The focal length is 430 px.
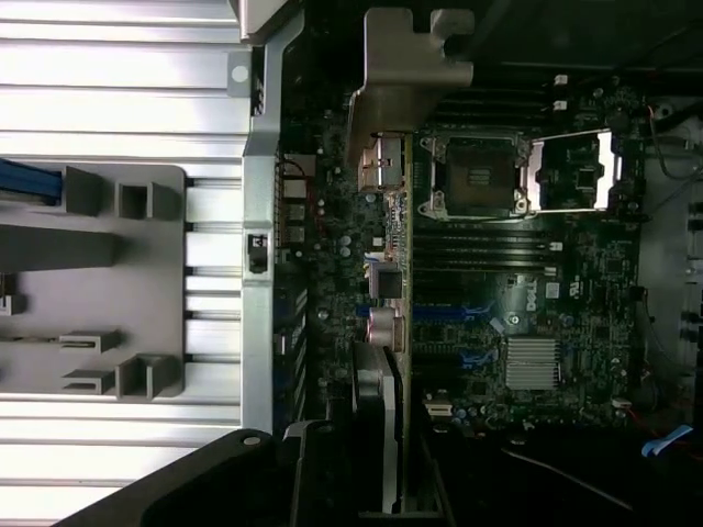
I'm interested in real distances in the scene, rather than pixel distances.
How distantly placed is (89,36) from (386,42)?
1.318 ft

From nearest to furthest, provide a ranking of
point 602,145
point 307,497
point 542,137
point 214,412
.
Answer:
point 307,497, point 602,145, point 542,137, point 214,412

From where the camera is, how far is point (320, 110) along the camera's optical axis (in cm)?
36.2

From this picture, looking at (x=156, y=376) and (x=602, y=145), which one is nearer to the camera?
(x=602, y=145)

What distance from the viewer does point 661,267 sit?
38.4cm

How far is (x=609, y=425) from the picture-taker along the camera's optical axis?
0.380m

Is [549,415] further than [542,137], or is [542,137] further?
[549,415]

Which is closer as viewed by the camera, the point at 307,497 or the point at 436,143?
the point at 307,497

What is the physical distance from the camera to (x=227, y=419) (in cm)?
39.7

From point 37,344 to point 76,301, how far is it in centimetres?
4.6

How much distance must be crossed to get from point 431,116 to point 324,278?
16.3 centimetres

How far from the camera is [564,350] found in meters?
0.375

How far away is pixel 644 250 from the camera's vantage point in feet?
1.252

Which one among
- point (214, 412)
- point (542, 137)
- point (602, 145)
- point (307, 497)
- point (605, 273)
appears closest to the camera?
point (307, 497)

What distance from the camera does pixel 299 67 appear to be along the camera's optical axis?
0.914ft

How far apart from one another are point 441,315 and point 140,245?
0.892 ft

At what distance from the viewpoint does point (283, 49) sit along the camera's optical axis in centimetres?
23.0

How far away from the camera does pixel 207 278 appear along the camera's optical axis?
39.1 cm

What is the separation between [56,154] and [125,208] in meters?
0.104

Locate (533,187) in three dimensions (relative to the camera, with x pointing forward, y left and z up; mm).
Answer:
(356, -151, 68)

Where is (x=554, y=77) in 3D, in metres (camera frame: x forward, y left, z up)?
(0.358, -0.170, 0.160)

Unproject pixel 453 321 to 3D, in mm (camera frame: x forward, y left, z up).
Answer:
(373, -89, -45)

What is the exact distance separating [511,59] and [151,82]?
1.012 feet
